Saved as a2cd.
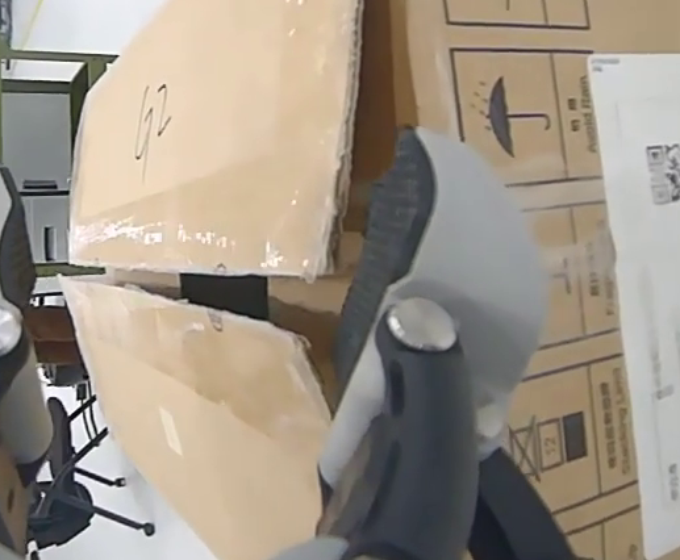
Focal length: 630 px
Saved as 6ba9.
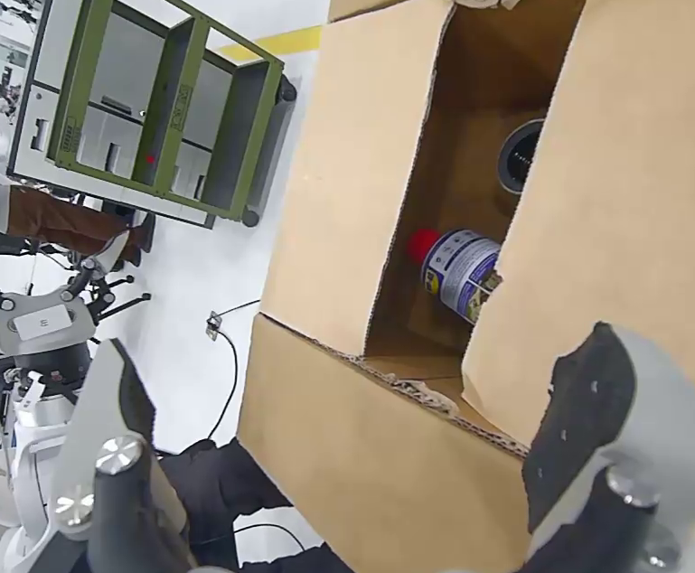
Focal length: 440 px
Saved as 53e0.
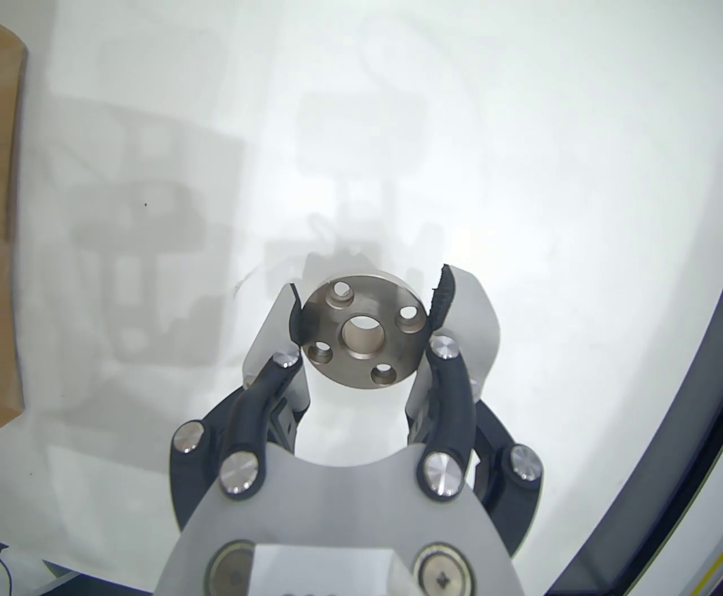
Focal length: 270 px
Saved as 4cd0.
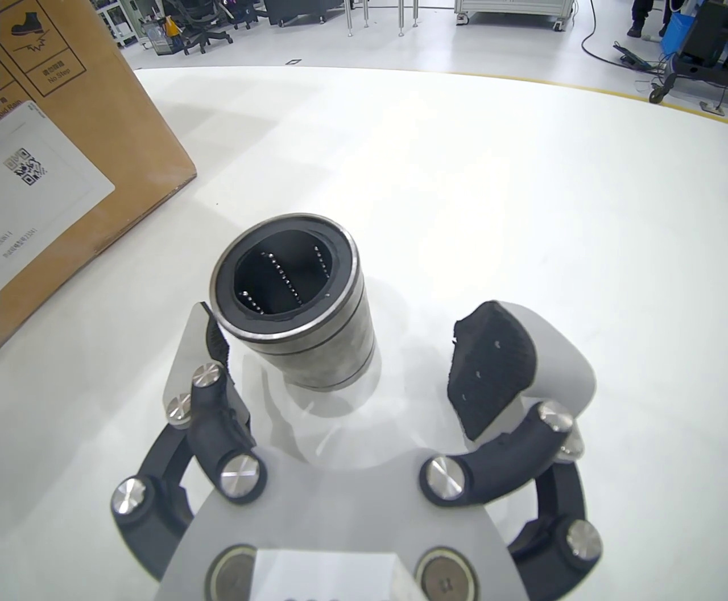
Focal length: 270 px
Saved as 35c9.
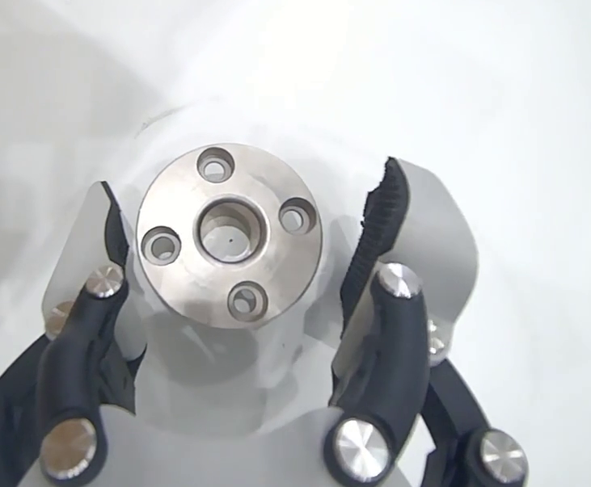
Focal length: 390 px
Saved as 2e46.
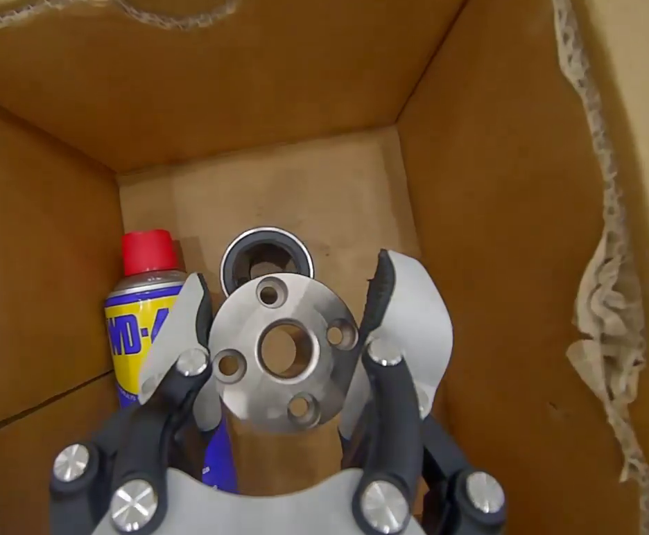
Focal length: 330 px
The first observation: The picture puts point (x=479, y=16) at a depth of 14.6 cm.
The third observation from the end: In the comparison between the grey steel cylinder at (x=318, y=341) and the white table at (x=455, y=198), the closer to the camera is the grey steel cylinder.
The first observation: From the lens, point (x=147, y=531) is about 284.9 cm away.
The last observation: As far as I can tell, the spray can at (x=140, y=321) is 17.6 cm from the camera.
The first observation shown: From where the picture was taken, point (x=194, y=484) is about 26.8 cm away.
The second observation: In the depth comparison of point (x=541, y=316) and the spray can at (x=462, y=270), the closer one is point (x=541, y=316).
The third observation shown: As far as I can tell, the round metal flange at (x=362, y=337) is 10.8 cm from the camera.
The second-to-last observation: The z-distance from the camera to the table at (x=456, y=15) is 18.4 cm.
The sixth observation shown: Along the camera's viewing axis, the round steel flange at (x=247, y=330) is 10.9 cm out.
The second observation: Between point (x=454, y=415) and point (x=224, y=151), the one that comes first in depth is point (x=454, y=415).
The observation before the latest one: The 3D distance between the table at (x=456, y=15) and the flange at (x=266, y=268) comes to 16.4 cm.
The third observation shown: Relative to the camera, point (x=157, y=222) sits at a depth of 15.2 cm.
